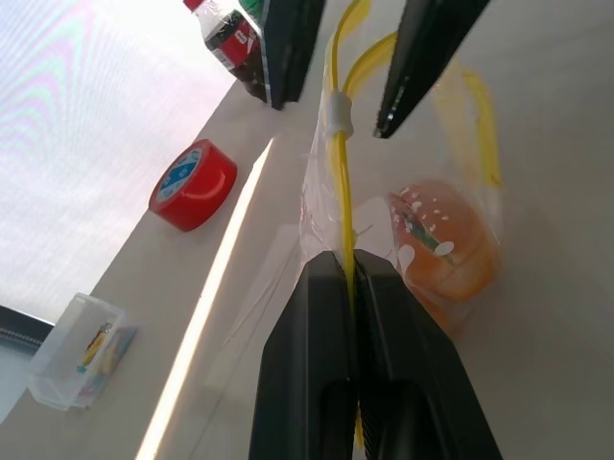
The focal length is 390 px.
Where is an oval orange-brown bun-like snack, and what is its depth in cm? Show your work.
Pixel: (448, 254)
Edges: (398, 250), (489, 231)
Span in the image = √((489 - 398)² + (250 - 231)²) = 93 px
True span ≈ 4.0 cm
Distance from the camera = focal length × true span / span in the image = 390 × 4.0 / 93 = 16.8 cm
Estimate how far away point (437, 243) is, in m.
0.160
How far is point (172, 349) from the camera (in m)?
0.339
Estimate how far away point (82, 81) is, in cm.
73.8
